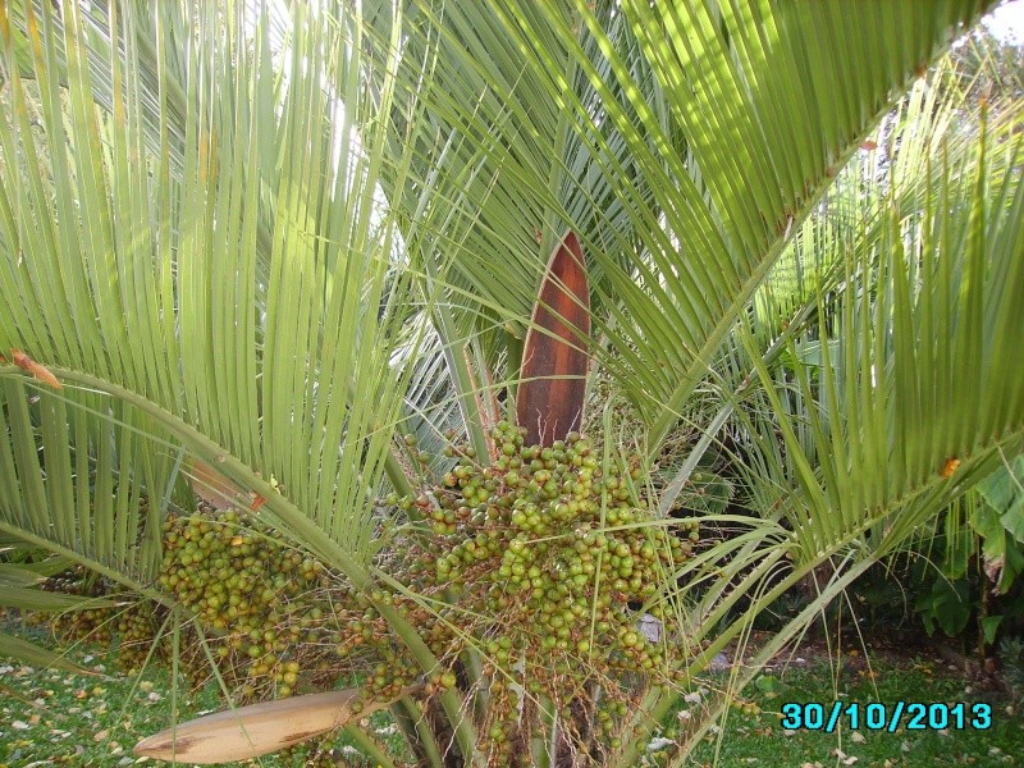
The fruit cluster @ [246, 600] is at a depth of 2.57m.
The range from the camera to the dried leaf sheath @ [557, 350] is 2.71m.
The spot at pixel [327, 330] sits 2.26m from the camera.
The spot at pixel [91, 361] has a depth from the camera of 2.15m.
